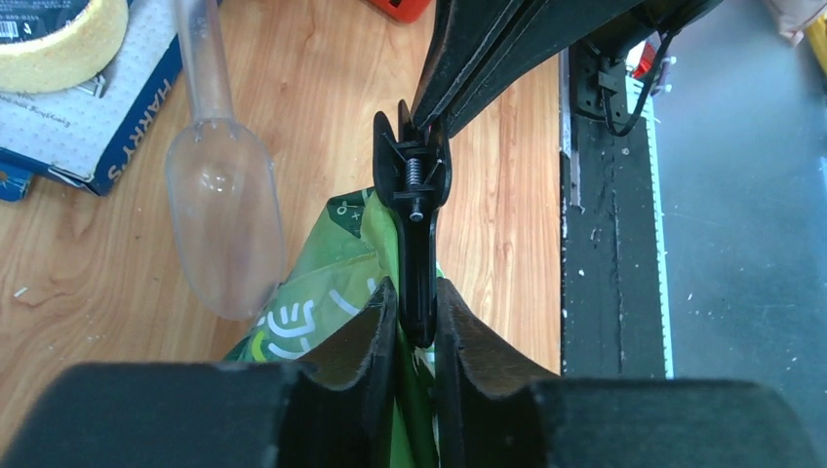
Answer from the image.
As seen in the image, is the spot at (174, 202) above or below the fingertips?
above
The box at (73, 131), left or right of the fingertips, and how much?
left: 192 millimeters
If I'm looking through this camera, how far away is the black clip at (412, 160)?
approximately 129 millimeters
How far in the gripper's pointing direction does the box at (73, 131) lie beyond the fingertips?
approximately 111 millimeters
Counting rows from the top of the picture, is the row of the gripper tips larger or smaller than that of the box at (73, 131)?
larger
